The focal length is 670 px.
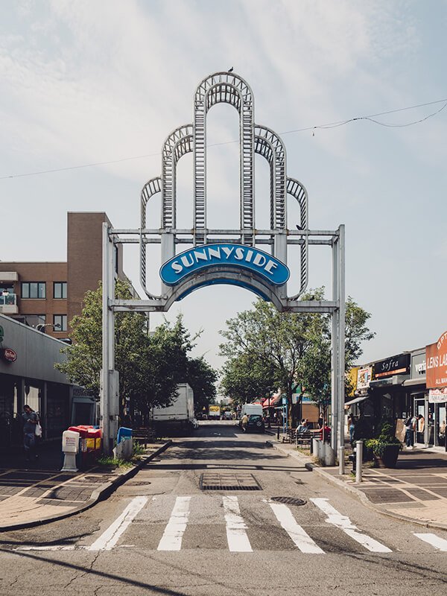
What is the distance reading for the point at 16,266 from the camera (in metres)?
64.9

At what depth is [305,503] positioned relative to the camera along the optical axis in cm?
1445

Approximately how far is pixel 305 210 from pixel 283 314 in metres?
19.6

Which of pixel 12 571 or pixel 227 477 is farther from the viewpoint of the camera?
pixel 227 477

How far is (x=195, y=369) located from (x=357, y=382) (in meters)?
20.3

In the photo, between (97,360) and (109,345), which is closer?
(109,345)

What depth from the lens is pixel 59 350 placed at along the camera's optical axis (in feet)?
111

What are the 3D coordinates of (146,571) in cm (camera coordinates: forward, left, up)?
(832, 95, -337)

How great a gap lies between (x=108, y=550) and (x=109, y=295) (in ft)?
47.7

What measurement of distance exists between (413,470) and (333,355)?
4.61 m

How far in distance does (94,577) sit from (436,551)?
193 inches

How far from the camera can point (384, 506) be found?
1352 centimetres

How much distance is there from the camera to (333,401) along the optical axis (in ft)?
74.3

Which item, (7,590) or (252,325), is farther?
(252,325)

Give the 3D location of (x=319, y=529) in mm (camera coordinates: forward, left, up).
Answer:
(11477, -1641, -3935)

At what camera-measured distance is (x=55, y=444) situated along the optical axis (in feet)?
104

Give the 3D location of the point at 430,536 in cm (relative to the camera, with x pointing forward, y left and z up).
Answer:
(1091, -334, -385)

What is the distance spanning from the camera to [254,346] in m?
45.9

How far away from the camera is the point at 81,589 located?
751 centimetres

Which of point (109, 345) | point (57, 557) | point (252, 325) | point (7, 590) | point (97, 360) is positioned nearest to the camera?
point (7, 590)

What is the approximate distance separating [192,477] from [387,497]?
626cm

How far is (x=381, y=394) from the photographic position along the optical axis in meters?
40.1

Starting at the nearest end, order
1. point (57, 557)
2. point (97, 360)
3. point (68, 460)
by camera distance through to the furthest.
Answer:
point (57, 557) < point (68, 460) < point (97, 360)
